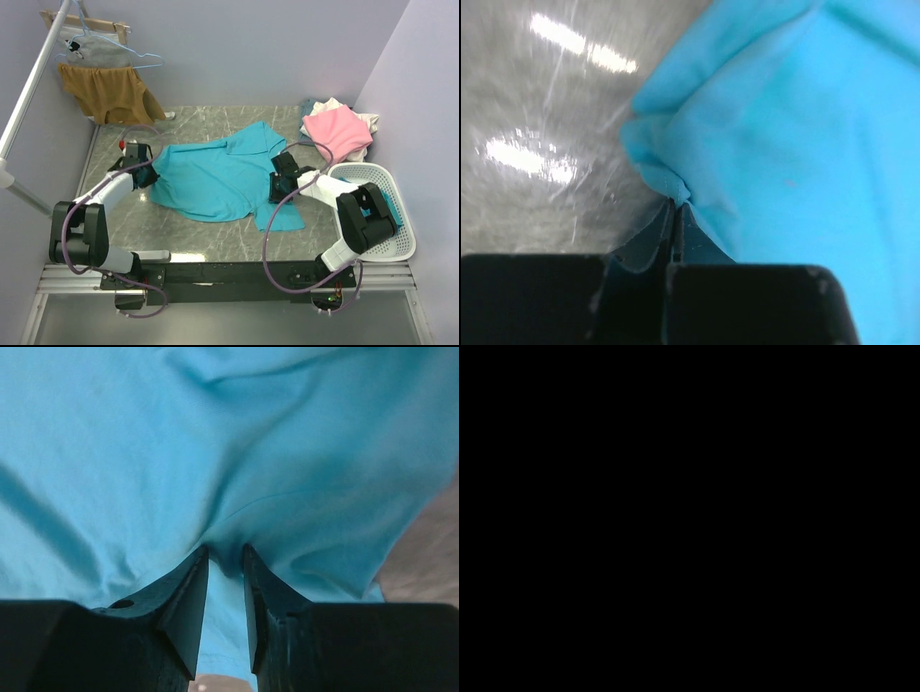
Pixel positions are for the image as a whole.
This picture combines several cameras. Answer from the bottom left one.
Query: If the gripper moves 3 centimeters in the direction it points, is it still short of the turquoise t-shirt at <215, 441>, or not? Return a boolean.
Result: False
